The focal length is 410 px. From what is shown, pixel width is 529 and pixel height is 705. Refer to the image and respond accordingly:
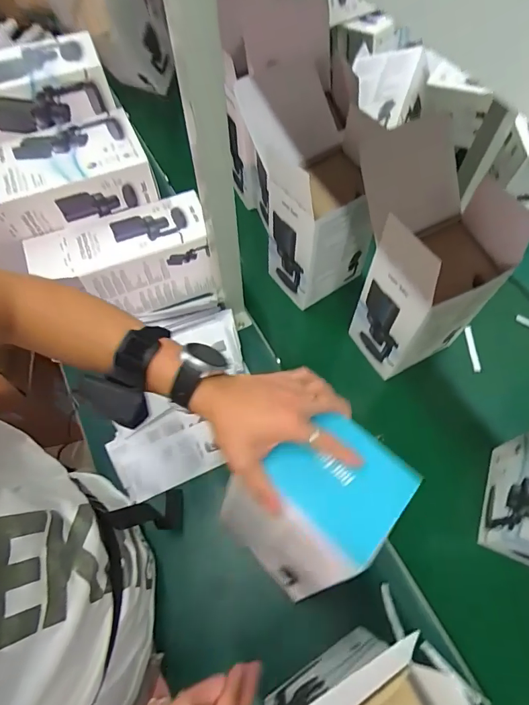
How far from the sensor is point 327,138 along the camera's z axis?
2.494 ft

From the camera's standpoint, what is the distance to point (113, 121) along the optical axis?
0.698m

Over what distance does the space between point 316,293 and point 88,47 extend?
57.5 cm

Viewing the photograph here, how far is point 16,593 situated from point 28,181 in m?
0.577

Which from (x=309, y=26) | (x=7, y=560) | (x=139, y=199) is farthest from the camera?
(x=309, y=26)

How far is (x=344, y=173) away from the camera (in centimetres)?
68.4

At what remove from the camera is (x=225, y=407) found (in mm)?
373

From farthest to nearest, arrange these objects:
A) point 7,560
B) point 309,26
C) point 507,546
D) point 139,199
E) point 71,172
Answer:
point 309,26 > point 139,199 > point 71,172 > point 507,546 > point 7,560

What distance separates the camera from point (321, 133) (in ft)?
2.492

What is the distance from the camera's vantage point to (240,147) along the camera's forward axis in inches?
32.13

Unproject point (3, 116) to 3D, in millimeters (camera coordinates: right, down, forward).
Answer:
(-425, -384, 661)

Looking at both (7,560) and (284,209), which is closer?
(7,560)

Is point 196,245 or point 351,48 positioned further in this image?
point 351,48

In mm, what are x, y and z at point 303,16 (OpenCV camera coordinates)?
(79, -688, 832)

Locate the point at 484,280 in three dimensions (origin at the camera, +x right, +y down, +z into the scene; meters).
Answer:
(0.295, -0.097, 0.545)

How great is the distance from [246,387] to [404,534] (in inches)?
21.82

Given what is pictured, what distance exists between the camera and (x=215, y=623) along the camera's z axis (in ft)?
1.894

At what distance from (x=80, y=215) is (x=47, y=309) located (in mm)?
387

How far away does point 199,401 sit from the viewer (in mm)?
374

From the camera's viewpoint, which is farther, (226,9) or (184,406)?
(226,9)

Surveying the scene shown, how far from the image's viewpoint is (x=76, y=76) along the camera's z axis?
65.0cm

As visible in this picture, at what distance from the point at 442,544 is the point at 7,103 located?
1039 millimetres

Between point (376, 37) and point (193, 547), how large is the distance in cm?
118.7
